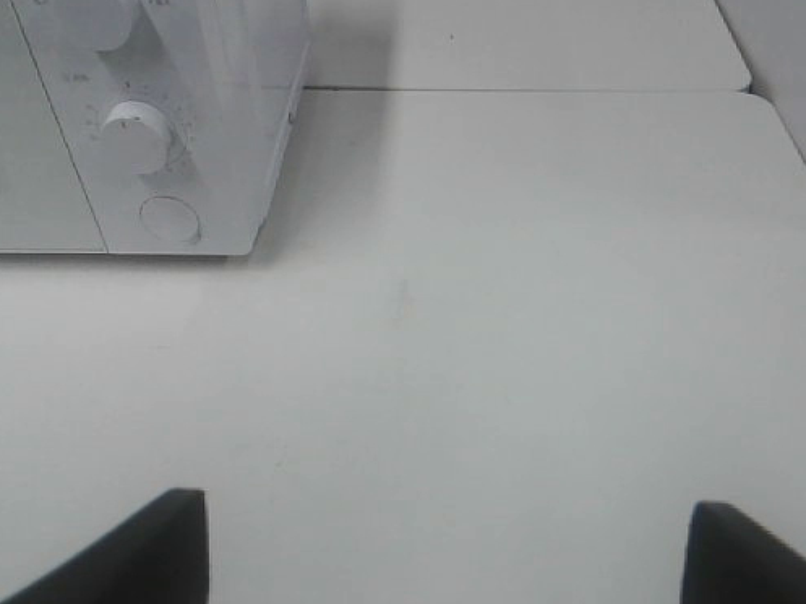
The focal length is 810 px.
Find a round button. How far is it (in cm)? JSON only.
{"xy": [96, 12], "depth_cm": 39.5}
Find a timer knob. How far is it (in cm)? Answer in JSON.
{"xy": [137, 130], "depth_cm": 44.2}
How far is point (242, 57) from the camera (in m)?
0.489
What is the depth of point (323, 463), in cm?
43.0
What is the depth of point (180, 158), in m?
0.473
